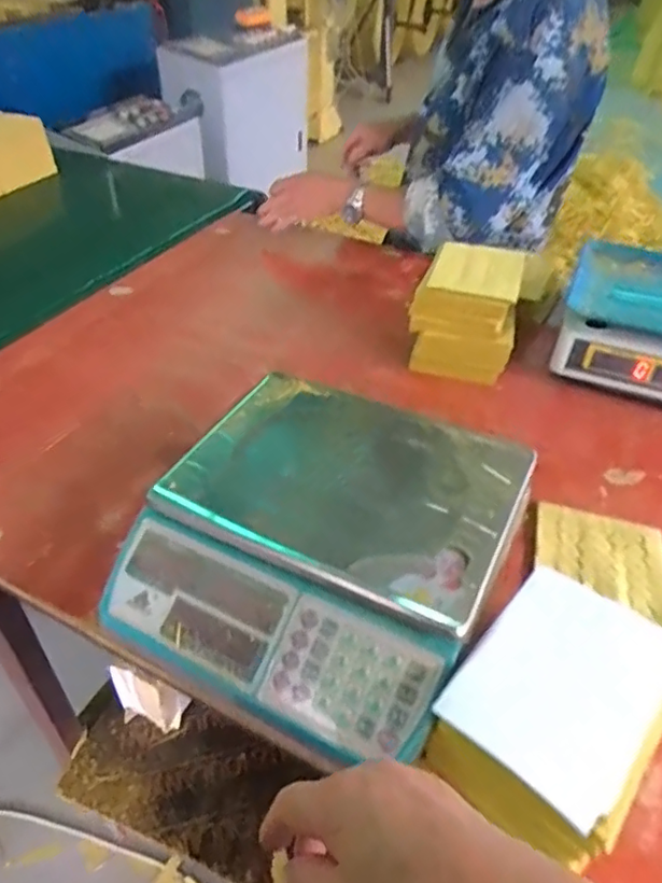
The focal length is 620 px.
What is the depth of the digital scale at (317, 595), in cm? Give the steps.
Opposite edges: (398, 406), (253, 731)
Real span ≈ 32.9 cm
Apparent span = sqrt((398 - 253)^2 + (731 - 406)^2) = 356 px
Distance = focal length * real span / apparent span = 620 * 32.9 / 356 = 57.3 cm
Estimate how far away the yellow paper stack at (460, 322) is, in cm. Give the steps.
Opposite edges: (473, 245), (453, 379)
Real span ≈ 19.0 cm
Apparent span = sqrt((473 - 453)^2 + (379 - 245)^2) = 135 px
Distance = focal length * real span / apparent span = 620 * 19.0 / 135 = 87.3 cm
